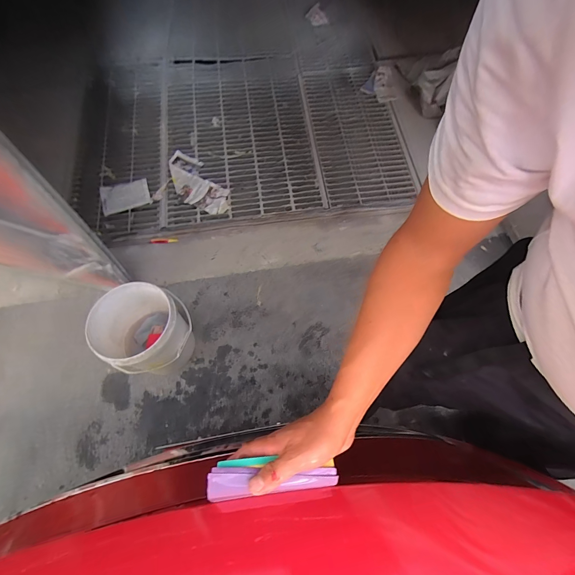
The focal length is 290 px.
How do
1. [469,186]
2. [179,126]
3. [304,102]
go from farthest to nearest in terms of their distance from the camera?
[304,102], [179,126], [469,186]

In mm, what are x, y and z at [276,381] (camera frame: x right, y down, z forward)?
(-50, 437, 1321)

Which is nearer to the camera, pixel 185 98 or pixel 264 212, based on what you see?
pixel 264 212

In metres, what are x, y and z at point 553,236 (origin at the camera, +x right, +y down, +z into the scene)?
(0.251, -0.048, 0.272)

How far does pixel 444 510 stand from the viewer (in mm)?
458

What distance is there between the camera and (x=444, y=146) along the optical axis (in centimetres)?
25.6

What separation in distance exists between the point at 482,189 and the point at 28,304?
2.027m

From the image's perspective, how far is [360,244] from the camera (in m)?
1.727

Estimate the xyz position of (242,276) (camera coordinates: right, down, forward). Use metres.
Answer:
(-0.246, -0.060, 1.570)

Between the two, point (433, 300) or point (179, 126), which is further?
point (179, 126)

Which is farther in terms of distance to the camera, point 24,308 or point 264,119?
point 264,119

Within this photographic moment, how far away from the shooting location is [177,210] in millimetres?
1778

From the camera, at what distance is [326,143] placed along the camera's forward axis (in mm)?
2114

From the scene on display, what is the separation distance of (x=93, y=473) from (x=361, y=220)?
1.862 meters

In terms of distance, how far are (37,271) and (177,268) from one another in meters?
0.734

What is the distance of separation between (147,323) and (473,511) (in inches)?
51.31

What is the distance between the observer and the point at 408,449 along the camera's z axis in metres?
0.536

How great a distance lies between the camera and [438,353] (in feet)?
1.695

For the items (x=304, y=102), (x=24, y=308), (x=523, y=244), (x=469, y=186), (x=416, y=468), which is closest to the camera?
(x=469, y=186)

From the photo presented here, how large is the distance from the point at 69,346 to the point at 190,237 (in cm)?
85.2

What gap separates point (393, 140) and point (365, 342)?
2.289 metres

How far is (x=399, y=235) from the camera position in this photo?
349 mm

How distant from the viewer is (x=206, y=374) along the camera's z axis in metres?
1.334
